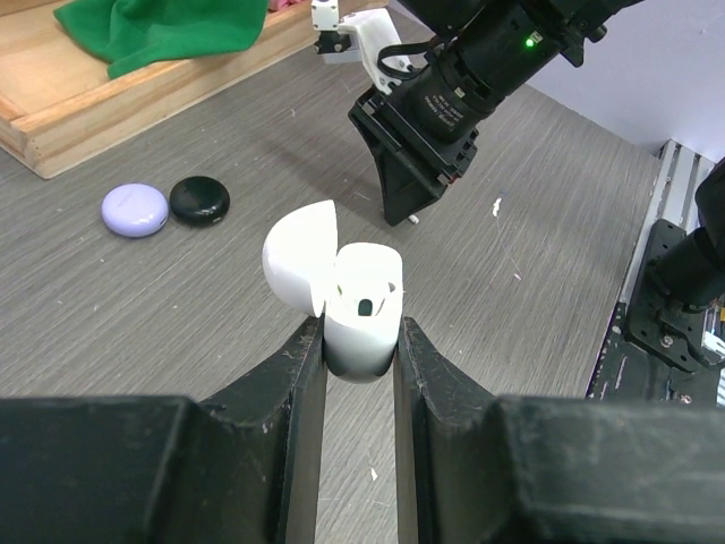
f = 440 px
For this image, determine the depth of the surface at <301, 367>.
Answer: 3.8 in.
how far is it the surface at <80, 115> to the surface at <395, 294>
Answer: 14.3 in.
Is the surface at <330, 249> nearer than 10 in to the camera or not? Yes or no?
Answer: Yes.
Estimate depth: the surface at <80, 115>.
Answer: 14.1 in.
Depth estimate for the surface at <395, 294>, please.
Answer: 4.7 in.
